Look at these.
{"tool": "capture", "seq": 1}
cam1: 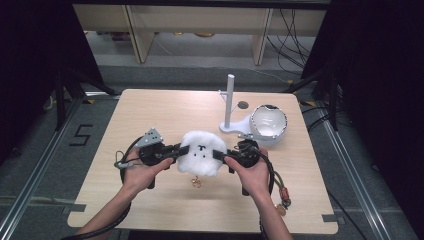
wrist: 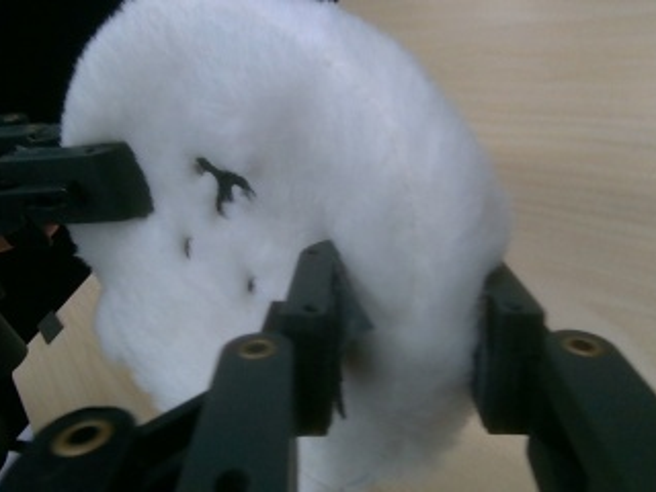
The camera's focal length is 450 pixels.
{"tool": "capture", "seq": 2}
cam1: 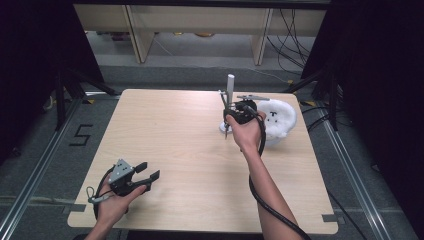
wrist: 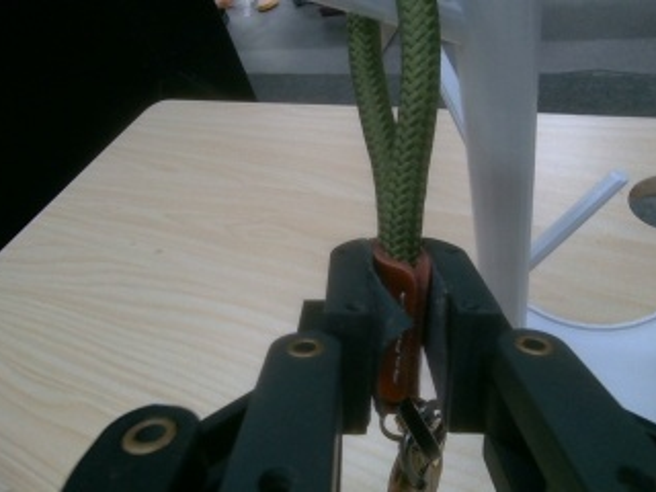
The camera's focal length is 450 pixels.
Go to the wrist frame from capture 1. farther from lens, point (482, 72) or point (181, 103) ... point (482, 72)
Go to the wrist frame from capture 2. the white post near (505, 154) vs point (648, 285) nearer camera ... white post near (505, 154)
